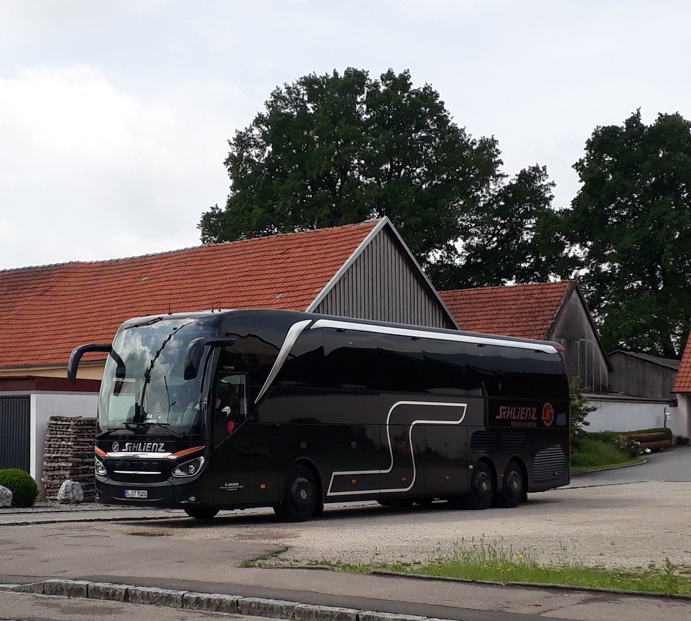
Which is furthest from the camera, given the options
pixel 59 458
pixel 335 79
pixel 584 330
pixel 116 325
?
pixel 335 79

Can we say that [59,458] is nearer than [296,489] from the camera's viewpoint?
No

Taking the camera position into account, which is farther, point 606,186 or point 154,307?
point 606,186

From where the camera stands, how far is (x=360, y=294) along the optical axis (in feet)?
109

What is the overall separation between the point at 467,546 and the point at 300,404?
603 cm

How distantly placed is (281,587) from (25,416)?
576 inches

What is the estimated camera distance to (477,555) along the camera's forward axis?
42.5 feet

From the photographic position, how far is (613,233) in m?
63.1

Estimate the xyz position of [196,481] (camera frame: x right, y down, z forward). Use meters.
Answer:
(-2.33, 2.68, 17.86)

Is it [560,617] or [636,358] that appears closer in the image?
[560,617]

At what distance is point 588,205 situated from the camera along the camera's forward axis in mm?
64125

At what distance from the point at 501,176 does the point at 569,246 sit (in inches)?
246

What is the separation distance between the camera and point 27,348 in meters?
35.4

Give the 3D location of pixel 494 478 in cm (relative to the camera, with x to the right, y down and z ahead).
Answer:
(319, 360, 2452)

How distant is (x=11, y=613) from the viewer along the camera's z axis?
9562mm

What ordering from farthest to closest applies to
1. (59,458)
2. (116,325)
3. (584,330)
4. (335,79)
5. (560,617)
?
1. (335,79)
2. (584,330)
3. (116,325)
4. (59,458)
5. (560,617)

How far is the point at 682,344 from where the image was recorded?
6450 centimetres

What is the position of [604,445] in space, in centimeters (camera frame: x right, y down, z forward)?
(938, 489, 4144)

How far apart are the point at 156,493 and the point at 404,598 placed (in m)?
8.93

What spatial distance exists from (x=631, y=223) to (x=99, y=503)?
4785 cm

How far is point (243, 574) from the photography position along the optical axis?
11.5 m

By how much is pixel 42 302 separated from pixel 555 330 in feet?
68.8

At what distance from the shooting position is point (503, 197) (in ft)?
204
